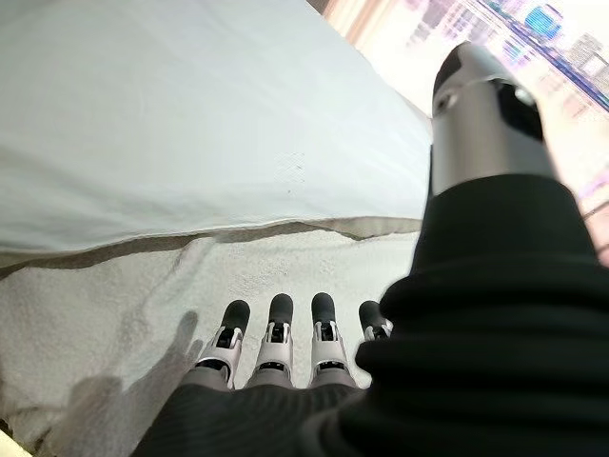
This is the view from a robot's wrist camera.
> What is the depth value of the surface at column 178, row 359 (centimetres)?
about 25.5 cm
